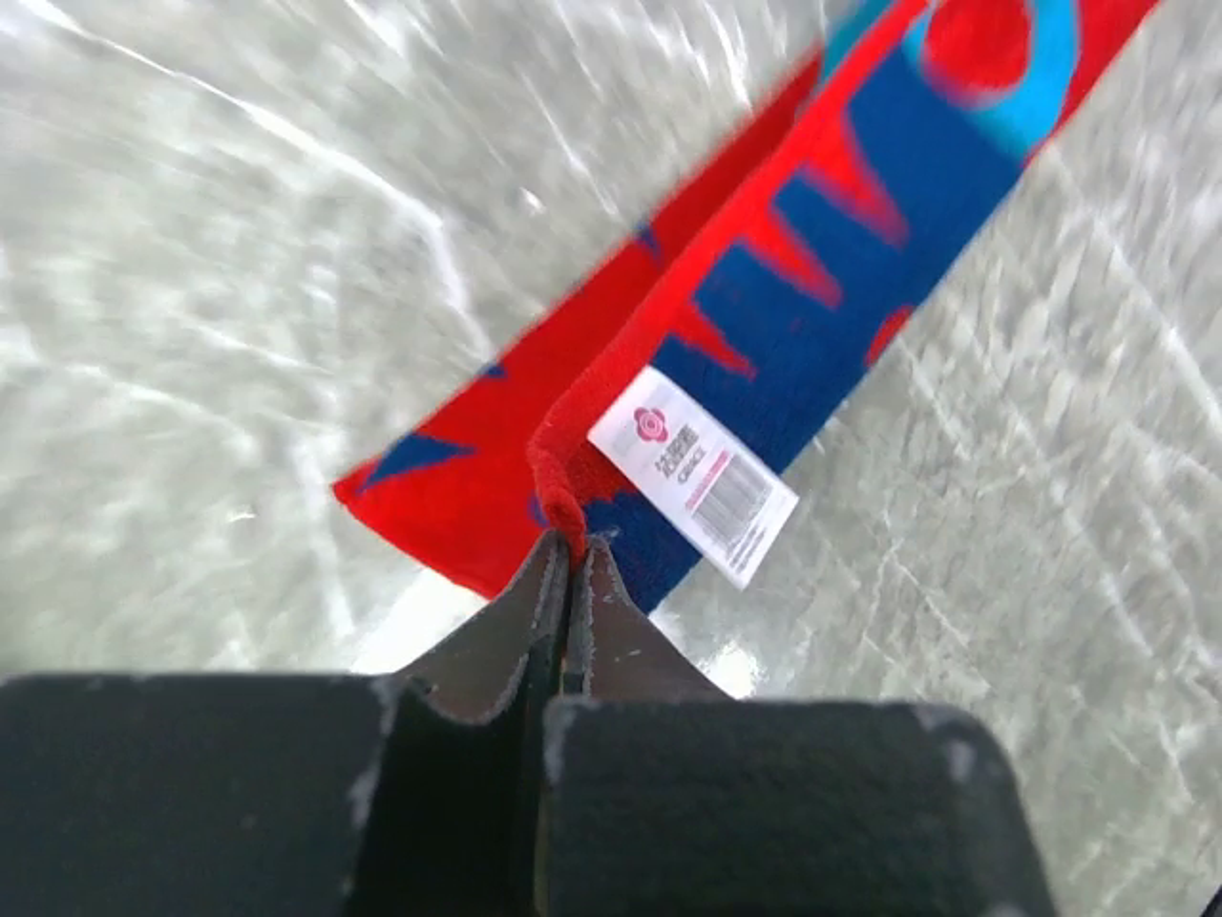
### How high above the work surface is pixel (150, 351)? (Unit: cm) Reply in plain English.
Its height is 0.0 centimeters.

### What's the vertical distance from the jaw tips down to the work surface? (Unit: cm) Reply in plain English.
I'd estimate 16.5 centimeters.

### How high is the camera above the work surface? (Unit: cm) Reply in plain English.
The camera is at 31.5 centimeters.

